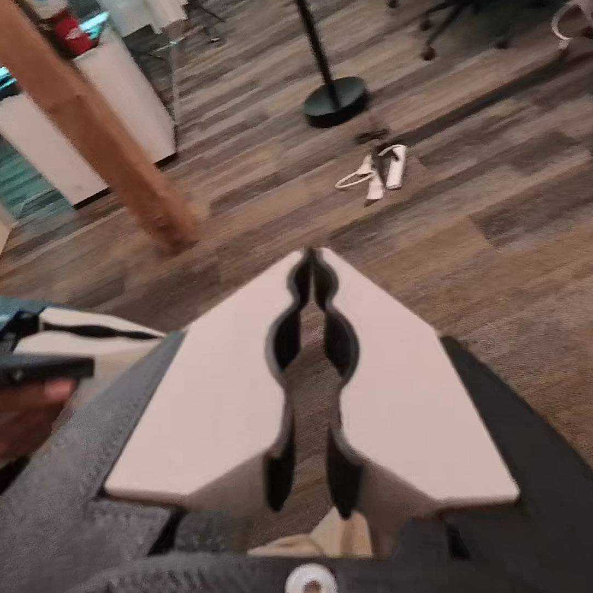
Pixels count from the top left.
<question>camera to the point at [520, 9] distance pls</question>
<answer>about 2.37 metres</answer>
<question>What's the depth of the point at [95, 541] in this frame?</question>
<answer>about 0.06 metres</answer>
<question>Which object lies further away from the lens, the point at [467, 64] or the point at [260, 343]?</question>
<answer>the point at [467, 64]</answer>
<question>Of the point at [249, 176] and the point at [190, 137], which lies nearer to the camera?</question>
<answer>the point at [249, 176]</answer>
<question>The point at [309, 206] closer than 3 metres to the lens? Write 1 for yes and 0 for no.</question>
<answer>1</answer>
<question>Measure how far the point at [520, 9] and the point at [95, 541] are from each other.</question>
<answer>about 3.11 metres</answer>
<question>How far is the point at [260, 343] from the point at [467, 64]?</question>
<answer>about 2.64 metres</answer>
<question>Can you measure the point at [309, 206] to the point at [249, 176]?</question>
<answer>about 0.55 metres</answer>
